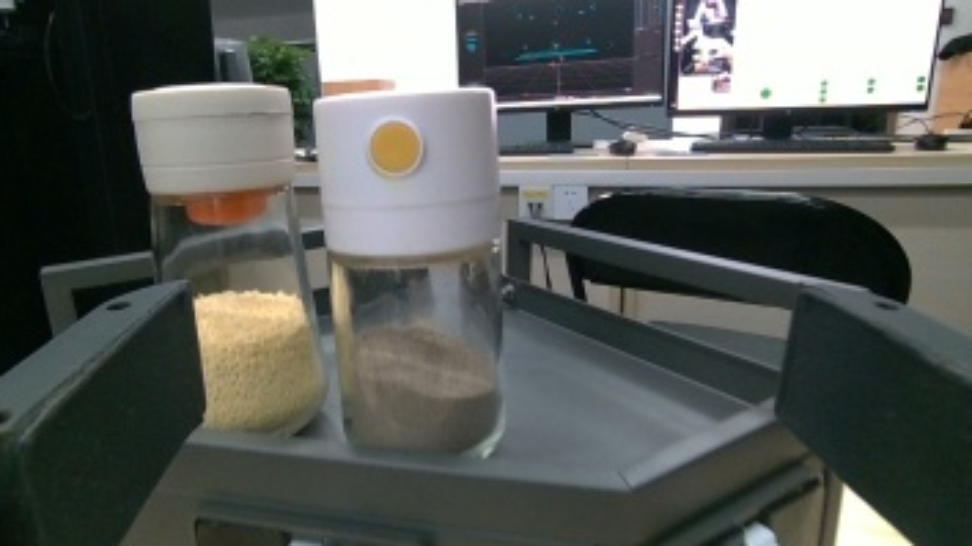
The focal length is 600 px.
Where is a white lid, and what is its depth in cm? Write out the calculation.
Pixel: (212, 127)
Opposite edges: (137, 143), (293, 132)
Apparent size = √((293 − 137)² + (143 − 132)²) = 156 px
Actual size ≈ 5.8 cm
Distance from the camera = focal length × actual size ÷ apparent size = 600 × 5.8 ÷ 156 = 22.3 cm
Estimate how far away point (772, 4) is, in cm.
151.3
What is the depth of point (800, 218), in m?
0.753
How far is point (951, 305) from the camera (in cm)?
133.0
